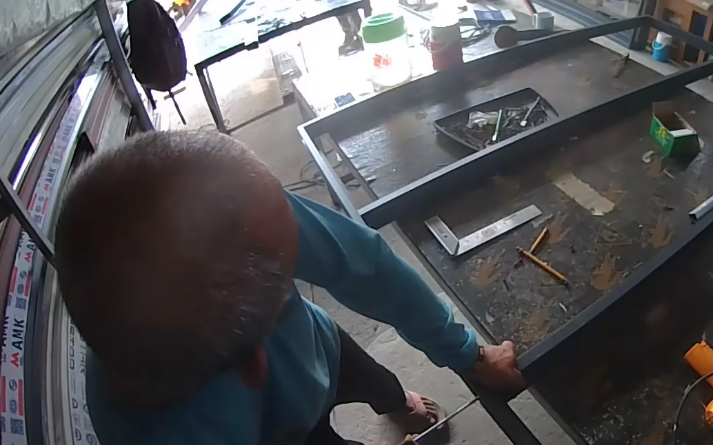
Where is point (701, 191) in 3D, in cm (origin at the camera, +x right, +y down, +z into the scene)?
(86.9, -9.5, 82.8)

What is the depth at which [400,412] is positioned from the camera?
1.340 metres

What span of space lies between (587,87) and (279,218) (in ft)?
4.397

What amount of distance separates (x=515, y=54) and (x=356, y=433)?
152.4 centimetres

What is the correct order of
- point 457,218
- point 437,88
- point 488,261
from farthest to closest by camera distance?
point 437,88
point 457,218
point 488,261

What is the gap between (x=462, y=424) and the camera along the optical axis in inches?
50.66

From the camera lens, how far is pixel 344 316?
1.782 meters

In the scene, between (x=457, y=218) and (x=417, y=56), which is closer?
(x=457, y=218)

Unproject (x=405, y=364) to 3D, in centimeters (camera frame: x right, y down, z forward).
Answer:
(16.4, 52.4, 152.4)

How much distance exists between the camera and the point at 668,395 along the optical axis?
0.548 meters

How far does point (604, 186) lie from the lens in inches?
36.51

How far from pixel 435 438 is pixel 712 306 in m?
0.977

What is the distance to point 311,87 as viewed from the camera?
1.708 metres

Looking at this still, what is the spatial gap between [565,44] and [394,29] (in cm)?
74.8

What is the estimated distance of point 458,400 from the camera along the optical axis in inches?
52.40

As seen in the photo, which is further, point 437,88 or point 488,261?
point 437,88

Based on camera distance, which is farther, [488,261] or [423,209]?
[423,209]

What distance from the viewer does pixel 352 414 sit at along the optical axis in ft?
4.645

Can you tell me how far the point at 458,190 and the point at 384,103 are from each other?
1.836 ft

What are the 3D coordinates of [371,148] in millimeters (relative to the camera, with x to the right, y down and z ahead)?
(41, -217, 1269)

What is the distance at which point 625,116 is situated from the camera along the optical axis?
108.9cm

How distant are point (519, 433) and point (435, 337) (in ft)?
0.732

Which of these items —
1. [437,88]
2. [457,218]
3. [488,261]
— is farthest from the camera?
[437,88]
